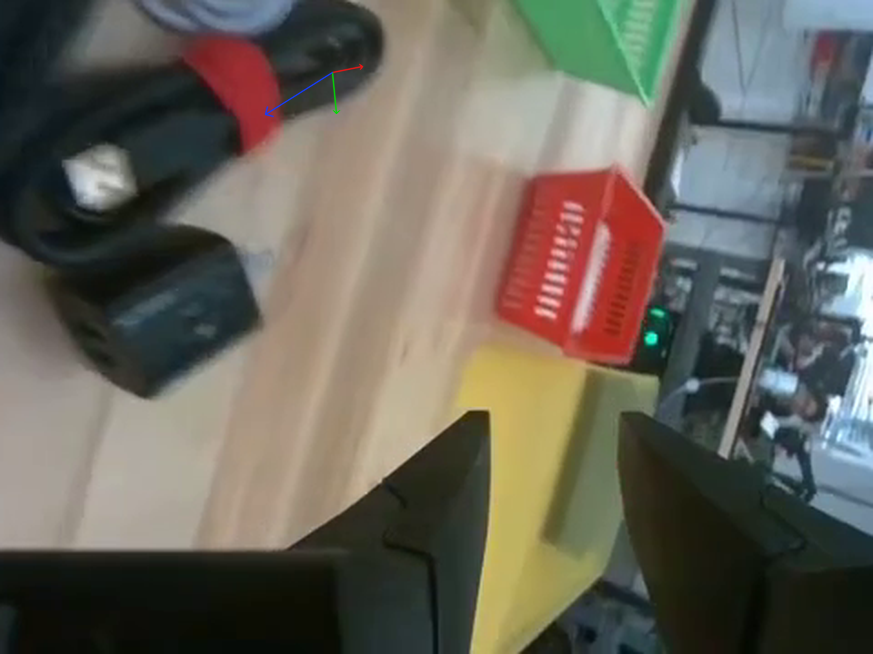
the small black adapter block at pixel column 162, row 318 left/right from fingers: Left 9.5 centimetres
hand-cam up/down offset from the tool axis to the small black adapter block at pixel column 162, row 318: Up 0.7 centimetres
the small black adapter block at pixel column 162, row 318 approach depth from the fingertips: 4.1 centimetres
